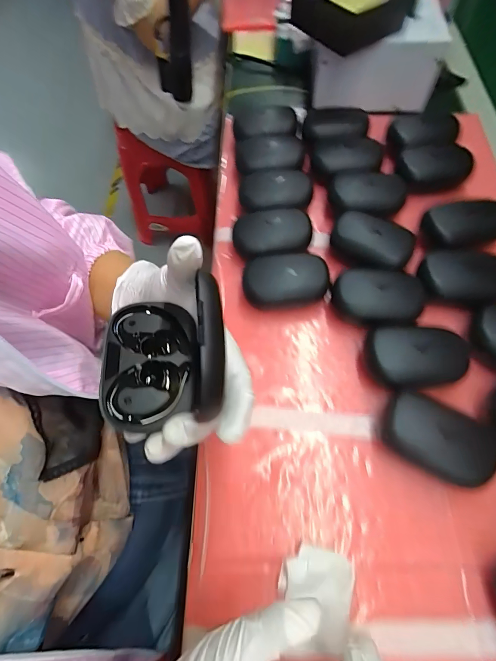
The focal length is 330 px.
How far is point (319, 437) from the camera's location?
284 mm

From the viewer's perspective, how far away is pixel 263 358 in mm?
323

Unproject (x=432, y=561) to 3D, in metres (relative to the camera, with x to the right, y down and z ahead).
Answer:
(0.137, 0.172, 0.245)

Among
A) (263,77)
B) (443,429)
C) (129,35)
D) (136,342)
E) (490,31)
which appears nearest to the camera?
(136,342)

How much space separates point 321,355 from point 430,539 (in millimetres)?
166

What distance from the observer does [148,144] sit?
967mm

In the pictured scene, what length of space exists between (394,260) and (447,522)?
22.9 cm

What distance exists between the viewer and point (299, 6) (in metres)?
0.393

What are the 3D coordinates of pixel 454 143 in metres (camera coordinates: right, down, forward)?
(0.245, -0.221, 0.393)

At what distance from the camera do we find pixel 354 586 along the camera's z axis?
23.7cm

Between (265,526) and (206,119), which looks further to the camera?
(206,119)

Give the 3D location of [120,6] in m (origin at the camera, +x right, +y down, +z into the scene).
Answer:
(-0.241, -0.615, 0.625)

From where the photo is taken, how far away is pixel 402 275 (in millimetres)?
319

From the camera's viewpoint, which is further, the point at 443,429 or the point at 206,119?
the point at 206,119

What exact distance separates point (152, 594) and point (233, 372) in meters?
0.294

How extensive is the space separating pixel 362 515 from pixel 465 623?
0.291ft

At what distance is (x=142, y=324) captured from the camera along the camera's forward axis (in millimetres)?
216

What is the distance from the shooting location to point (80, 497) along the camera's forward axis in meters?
0.194

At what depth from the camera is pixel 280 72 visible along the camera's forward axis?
1.728 ft

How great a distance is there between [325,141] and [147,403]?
1.270ft

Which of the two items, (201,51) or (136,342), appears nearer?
(136,342)

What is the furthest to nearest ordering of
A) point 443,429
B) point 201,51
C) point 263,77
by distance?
point 201,51, point 263,77, point 443,429
